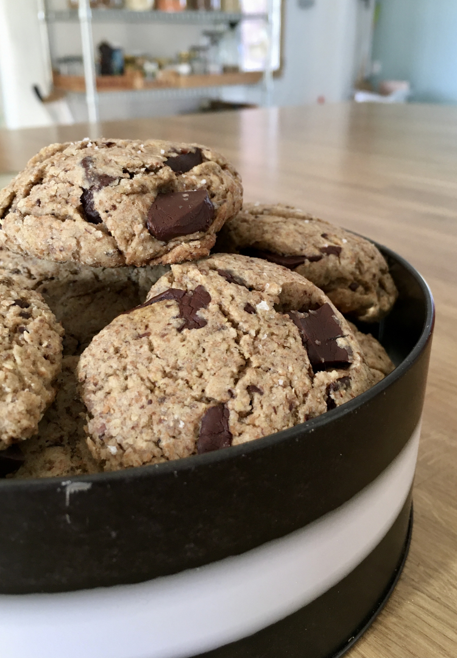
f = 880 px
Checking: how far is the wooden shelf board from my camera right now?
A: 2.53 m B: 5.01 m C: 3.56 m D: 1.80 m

C

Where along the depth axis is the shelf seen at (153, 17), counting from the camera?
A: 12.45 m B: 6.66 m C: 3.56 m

C

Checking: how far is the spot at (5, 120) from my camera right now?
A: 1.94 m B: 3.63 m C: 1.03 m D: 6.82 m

B

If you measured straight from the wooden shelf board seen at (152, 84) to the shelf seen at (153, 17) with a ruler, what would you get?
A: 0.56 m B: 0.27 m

B

